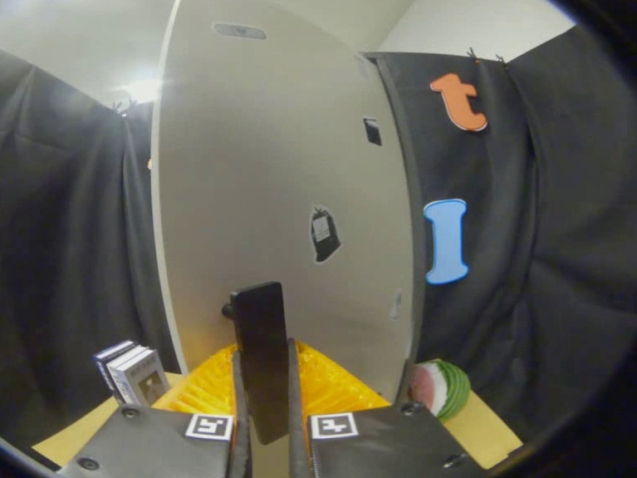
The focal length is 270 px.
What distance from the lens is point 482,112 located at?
684mm

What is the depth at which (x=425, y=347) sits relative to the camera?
2.750 feet

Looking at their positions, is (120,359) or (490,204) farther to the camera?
(490,204)

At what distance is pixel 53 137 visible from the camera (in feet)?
1.475

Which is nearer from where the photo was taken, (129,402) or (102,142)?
(129,402)

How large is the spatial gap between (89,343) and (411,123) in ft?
4.141

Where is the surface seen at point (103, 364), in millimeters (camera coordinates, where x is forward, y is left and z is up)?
(429, 492, -357)

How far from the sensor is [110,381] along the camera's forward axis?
0.439 metres

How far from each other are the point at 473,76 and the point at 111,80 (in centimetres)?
163.5

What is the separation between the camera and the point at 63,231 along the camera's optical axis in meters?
0.519

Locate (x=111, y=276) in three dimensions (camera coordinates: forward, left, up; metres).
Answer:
(0.670, 0.642, -0.144)

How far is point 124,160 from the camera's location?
723mm

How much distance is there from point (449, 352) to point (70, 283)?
1.265 meters

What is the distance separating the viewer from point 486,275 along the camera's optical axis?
76.6 centimetres

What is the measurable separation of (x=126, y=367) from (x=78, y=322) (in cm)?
27.4

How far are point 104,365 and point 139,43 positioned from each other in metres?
1.668

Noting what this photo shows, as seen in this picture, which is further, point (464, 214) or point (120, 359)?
point (464, 214)

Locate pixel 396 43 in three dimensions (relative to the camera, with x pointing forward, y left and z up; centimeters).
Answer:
(145.5, -67.1, 163.3)

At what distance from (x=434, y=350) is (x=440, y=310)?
183 mm

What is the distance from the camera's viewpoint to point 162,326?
0.750m

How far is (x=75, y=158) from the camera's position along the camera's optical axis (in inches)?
21.46
